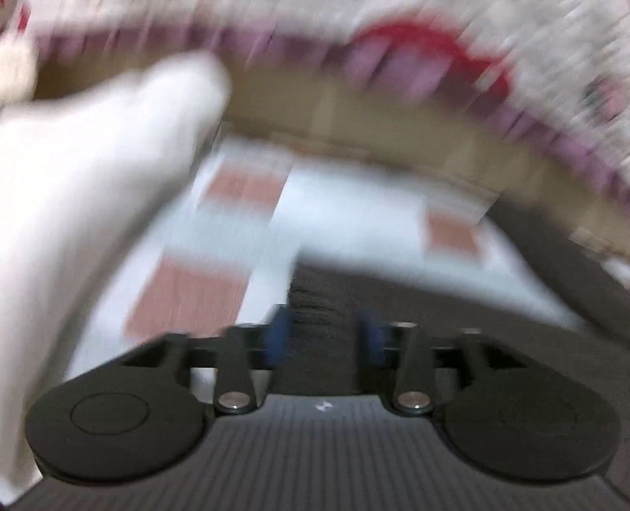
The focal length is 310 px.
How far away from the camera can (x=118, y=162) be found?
17.8 centimetres

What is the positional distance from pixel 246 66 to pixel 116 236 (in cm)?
21.2

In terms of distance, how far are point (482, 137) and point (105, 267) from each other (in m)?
0.385

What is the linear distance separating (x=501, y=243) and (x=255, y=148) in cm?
28.1

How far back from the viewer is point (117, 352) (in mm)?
146

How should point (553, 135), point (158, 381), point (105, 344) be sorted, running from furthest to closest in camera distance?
point (553, 135) > point (105, 344) > point (158, 381)

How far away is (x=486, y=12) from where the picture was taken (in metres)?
0.187

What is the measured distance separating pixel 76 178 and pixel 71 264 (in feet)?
0.182

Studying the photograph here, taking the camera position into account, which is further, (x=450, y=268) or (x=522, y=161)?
(x=522, y=161)

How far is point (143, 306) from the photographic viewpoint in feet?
0.561

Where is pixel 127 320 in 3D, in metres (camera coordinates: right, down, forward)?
(-0.117, 0.042, 0.162)

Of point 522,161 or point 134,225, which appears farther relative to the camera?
point 522,161

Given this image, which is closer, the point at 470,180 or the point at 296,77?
the point at 296,77

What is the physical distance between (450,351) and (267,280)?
140 millimetres

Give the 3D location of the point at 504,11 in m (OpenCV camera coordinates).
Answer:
(0.185, -0.237, 0.181)

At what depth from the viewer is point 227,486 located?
38 mm

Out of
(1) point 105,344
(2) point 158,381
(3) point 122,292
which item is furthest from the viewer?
(3) point 122,292

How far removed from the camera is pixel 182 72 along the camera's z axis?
238 mm

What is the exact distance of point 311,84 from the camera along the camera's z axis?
28.7 cm

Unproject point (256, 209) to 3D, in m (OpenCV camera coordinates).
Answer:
(-0.049, -0.038, 0.248)

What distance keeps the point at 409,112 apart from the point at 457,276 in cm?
18.1

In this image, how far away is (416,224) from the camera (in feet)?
0.885

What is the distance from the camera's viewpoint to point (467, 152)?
310 mm
